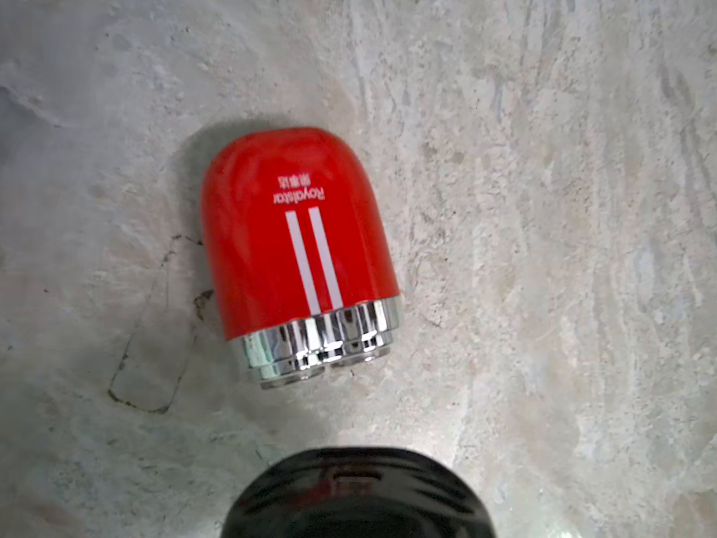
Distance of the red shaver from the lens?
Approximately 0.122 meters.
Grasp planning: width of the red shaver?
Close to 0.053 meters.
